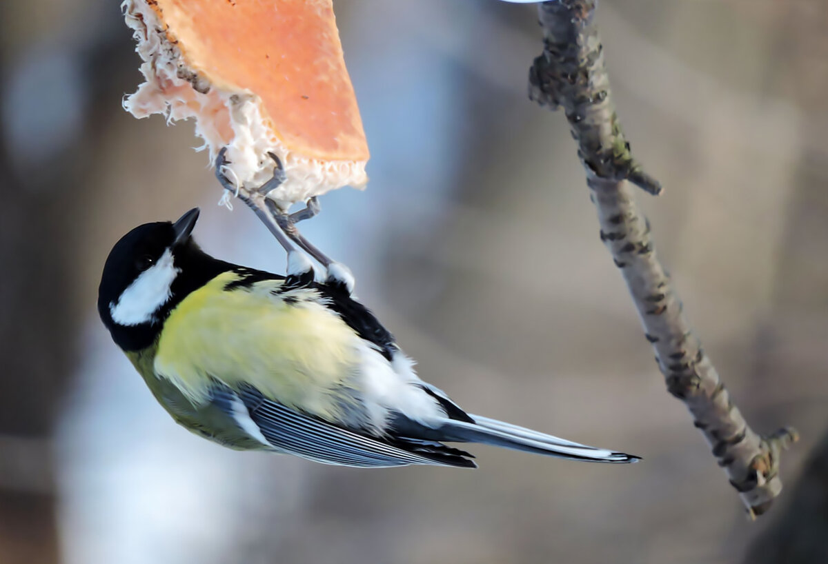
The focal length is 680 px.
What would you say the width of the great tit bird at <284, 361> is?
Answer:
4.7 cm
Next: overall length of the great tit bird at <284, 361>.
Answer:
13.0 cm
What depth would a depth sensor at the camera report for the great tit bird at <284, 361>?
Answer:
15.5 cm
